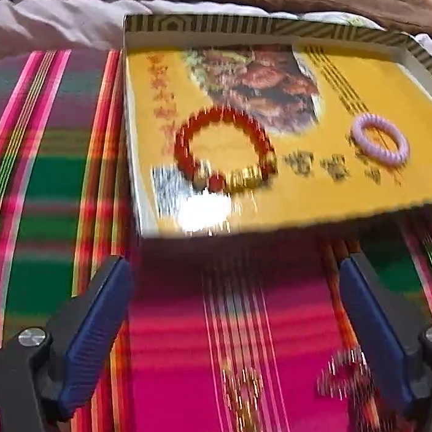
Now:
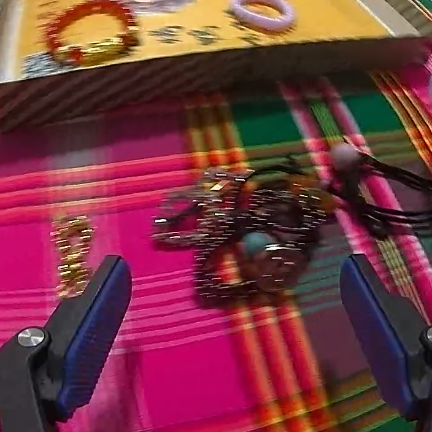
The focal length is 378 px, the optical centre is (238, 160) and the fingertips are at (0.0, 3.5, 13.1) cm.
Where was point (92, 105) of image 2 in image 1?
[245, 250]
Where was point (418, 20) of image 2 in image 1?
out of view
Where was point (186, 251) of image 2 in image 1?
[340, 401]
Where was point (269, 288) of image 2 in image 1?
[402, 426]
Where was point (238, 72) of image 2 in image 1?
[377, 224]
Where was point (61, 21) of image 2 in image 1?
[187, 130]
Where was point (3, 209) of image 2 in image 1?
[161, 353]
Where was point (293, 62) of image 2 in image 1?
[417, 211]
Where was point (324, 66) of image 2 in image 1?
out of view
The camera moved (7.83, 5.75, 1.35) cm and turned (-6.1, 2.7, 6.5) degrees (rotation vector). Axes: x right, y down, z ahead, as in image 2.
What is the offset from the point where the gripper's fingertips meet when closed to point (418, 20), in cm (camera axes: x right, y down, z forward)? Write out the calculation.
Match in image 1: out of view, so can't triangulate
Depth ≈ 28.1 cm
Right of the camera ≈ 15.4 cm
Down from the camera ≈ -12.0 cm
Offset = (right, down, depth) − fingertips = (15.4, -12.0, 28.1) − (0.0, 3.5, 13.1) = (15.4, -15.5, 15.0) cm
Would the fingertips close on that exact spot? no
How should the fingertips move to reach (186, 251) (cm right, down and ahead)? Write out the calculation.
Match in image 1: (340, 401)
Lens distortion: too large to triangulate
Depth ≈ 15.9 cm
Right of the camera = (x − centre x) × depth ÷ focal length = (186 − 238) × 15.9 ÷ 378 = -2.2 cm
Down from the camera = (y − centre y) × depth ÷ focal length = (251 − 160) × 15.9 ÷ 378 = 3.8 cm
Offset = (right, down, depth) − fingertips = (-2.2, 3.8, 15.9) − (0.0, 3.5, 13.1) = (-2.2, 0.3, 2.8) cm
Would the fingertips close on that exact spot? no
